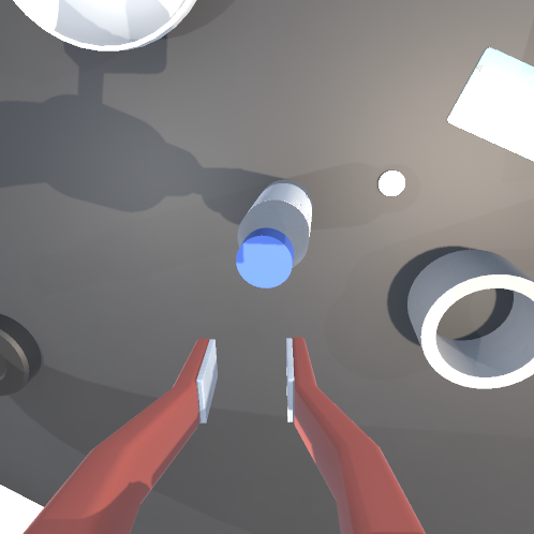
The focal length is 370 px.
State whether the card appears left or right of the gripper.
Answer: right
What translation of the gripper, in its own frame, lands the fingertips on the bottle? (in millimetres)
Answer: right 7 mm; up 17 mm; forward 83 mm
Need to know: does aligning with the roll of tape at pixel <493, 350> require a leftward move of the jaws? Return a boolean.
Answer: false
remaining gripper advance to the card? (in millimetres)
Answer: 174 mm
How would you describe where the coin is, relative to the fingers, on all three gripper axes? (in millimetres)
Answer: right 97 mm; up 28 mm; forward 184 mm
Which of the two, the spot at pixel <38, 260> or the spot at pixel <469, 385>, is closer to the fingers of the gripper?
Answer: the spot at pixel <469, 385>
Along the approach axis, how far is the roll of tape ahead of the jaws? (in millimetres)
Answer: 161 mm
